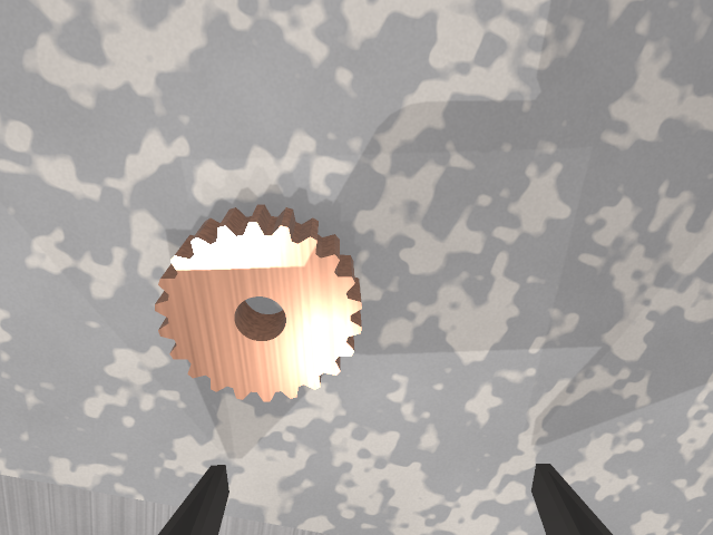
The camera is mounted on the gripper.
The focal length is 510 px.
When point (75,525) and the gear located at (248,333) are compared by camera distance, the farther is point (75,525).
In this image, the depth of point (681,280) is roughly 4.7 inches.
Measured in 3D, the distance from point (681,280) to the gear located at (248,333) is 4.0 inches.
